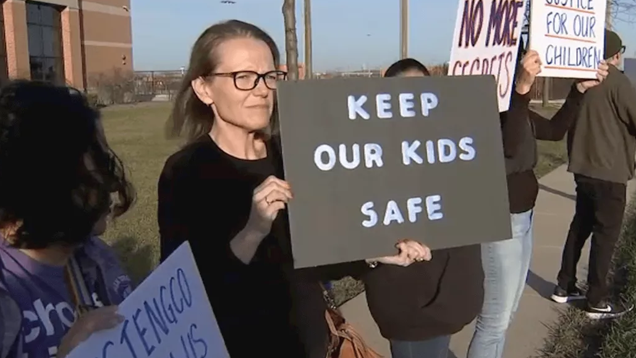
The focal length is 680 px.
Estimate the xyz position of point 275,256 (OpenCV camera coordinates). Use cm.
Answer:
(-13, 23, 202)

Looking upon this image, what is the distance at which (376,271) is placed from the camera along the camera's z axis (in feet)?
7.90

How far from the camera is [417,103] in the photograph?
6.93ft

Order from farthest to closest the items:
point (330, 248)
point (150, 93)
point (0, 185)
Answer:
point (150, 93)
point (330, 248)
point (0, 185)

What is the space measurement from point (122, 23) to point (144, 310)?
48.2 m

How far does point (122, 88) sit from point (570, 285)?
34591 mm

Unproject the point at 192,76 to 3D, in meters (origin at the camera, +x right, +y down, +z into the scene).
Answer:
(-0.39, -0.32, 2.12)

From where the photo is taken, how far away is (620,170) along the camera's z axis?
4725mm

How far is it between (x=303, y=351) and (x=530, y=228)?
1646mm

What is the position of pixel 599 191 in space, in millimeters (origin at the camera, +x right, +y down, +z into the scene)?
(2016, 93, 4789)

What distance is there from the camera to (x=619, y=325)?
4.18m

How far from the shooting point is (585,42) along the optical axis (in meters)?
3.75

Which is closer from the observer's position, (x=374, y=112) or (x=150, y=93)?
(x=374, y=112)

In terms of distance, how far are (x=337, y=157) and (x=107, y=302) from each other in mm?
758

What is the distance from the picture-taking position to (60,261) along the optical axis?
1441 millimetres

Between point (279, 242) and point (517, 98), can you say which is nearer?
point (279, 242)

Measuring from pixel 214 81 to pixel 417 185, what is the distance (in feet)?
2.29

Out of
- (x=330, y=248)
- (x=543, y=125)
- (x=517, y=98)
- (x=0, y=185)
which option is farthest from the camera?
(x=543, y=125)

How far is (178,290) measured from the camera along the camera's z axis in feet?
4.91

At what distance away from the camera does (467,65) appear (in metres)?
3.07

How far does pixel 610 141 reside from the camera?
4750 mm

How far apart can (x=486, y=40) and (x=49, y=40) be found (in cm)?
4037

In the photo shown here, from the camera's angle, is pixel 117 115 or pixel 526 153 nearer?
pixel 526 153
